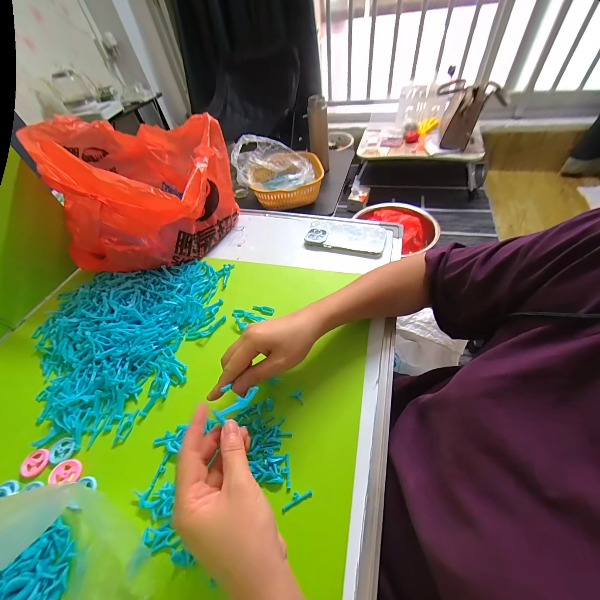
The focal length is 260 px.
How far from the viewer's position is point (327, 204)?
0.791 metres

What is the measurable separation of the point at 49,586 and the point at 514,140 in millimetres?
1979

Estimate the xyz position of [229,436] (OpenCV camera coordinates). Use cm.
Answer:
(-6.6, 12.9, 24.7)

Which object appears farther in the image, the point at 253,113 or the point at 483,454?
the point at 253,113

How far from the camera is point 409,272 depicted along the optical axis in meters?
0.384

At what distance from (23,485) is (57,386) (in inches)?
4.54

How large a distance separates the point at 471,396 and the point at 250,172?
2.505ft

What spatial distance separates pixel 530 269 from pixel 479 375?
0.116 metres

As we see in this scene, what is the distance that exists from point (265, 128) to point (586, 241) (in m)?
1.499

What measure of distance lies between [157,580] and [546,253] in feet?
1.565

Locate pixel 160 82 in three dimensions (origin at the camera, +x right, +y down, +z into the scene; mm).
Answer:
(-827, -1287, 1552)

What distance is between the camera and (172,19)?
4.113ft

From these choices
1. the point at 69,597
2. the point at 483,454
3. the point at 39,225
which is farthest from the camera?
the point at 39,225

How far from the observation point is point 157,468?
30.7 centimetres

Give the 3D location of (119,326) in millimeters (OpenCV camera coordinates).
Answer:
(-280, 41, 406)

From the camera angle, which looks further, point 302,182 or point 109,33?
point 109,33

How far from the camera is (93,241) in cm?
49.5

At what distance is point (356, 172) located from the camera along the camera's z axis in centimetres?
155.5

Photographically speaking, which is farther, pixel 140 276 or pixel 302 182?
pixel 302 182

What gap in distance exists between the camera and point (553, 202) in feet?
4.053

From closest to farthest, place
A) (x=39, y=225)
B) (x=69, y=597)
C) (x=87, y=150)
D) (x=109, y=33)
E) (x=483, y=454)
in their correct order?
(x=483, y=454)
(x=69, y=597)
(x=39, y=225)
(x=87, y=150)
(x=109, y=33)

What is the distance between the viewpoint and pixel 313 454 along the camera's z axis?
0.308m

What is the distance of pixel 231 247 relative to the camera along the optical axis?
56.2 centimetres
